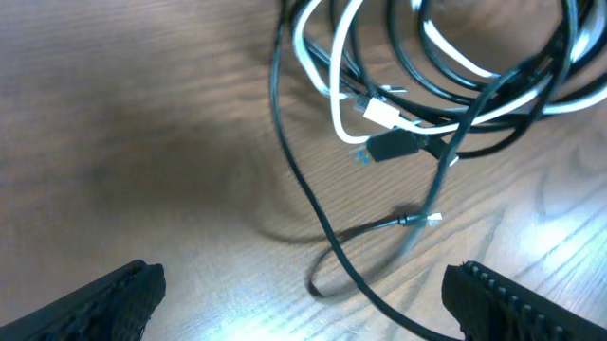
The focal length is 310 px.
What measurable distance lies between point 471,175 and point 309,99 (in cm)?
18.1

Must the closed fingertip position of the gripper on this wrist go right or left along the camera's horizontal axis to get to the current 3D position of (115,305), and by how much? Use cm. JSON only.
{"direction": "left", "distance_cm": 4.5}

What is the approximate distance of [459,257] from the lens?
0.28 metres

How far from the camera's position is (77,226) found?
191 millimetres

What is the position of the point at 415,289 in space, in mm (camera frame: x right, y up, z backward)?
(92, -99, -256)

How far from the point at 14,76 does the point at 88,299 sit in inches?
8.66

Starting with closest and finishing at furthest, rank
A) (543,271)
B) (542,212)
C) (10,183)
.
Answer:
1. (10,183)
2. (543,271)
3. (542,212)

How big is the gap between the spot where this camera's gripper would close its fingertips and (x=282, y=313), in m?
0.14

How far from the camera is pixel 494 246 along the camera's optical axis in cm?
29.5

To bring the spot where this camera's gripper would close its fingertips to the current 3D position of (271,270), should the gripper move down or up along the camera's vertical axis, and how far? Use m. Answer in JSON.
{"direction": "down", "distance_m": 0.038}

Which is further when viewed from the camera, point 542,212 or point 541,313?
point 542,212

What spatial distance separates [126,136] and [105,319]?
0.573ft

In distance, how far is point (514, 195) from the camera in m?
0.32

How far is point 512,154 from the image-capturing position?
1.103 feet

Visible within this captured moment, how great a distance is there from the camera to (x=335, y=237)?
9.64 inches

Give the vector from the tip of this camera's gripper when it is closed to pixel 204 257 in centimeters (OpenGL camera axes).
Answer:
(-6.9, -2.6, -11.5)

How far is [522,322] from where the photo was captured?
66 mm

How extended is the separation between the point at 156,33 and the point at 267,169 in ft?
0.46

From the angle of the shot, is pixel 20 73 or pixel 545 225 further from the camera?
pixel 545 225

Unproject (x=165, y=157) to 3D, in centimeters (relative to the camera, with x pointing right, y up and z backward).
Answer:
(-10.0, 0.9, -21.9)

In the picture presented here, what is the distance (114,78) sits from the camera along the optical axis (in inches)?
8.75

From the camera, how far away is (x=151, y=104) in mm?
226

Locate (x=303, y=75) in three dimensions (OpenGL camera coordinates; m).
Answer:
(-0.003, 0.085, -0.275)

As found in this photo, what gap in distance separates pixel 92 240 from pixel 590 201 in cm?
49.8

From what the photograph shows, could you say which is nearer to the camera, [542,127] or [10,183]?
[10,183]

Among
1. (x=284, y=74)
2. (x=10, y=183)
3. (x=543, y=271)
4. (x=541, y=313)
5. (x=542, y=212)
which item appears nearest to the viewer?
(x=541, y=313)

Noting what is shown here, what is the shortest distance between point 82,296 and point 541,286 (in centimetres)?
37.7
